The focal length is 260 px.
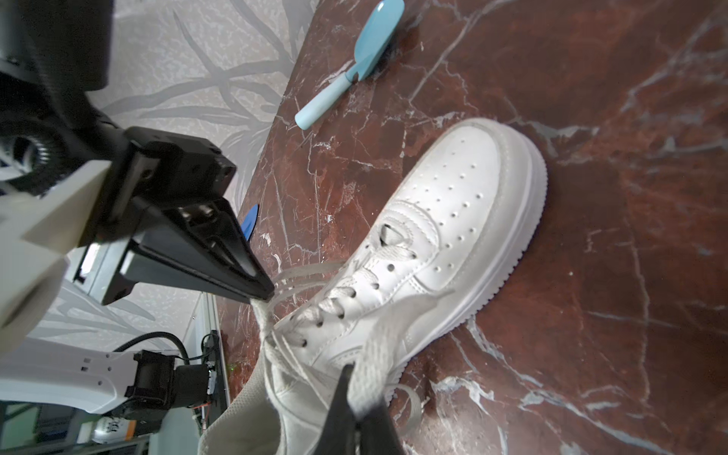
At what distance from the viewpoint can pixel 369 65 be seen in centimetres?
31.1

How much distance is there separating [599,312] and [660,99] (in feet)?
0.34

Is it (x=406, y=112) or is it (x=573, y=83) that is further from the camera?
(x=406, y=112)

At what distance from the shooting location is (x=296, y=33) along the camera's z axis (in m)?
0.60

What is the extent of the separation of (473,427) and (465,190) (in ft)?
0.44

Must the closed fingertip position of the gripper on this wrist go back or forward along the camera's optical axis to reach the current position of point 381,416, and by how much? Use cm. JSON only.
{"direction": "back", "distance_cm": 2.6}

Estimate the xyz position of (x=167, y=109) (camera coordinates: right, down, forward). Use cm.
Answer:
(-39.8, -23.9, 54.4)

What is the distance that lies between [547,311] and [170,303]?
0.86 meters

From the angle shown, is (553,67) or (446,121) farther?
(446,121)

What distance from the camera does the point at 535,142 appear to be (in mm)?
166

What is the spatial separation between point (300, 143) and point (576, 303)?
0.42 metres

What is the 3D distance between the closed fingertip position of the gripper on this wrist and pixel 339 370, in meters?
0.06

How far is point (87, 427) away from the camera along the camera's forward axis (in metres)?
0.64

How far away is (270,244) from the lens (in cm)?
45.0

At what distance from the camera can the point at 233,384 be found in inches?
17.04

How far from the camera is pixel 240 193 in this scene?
27.12 inches

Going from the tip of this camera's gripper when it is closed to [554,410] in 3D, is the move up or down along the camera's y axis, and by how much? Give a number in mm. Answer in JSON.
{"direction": "down", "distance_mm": 36}

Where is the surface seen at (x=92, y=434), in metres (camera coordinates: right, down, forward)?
(-0.655, 0.481, 0.638)

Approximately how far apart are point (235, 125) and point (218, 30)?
0.576 feet

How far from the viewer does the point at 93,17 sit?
0.13m

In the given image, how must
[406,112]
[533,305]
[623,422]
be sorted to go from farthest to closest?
[406,112] → [533,305] → [623,422]

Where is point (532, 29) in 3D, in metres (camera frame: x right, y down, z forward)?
(0.128, -0.134, 0.183)

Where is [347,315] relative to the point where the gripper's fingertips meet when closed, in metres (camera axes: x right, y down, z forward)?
(-0.003, -0.005, 0.050)

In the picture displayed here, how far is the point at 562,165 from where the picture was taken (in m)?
0.15

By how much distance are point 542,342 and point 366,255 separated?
10.7 cm

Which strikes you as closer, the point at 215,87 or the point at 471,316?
the point at 471,316

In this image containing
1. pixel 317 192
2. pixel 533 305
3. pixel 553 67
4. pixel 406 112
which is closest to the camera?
pixel 533 305
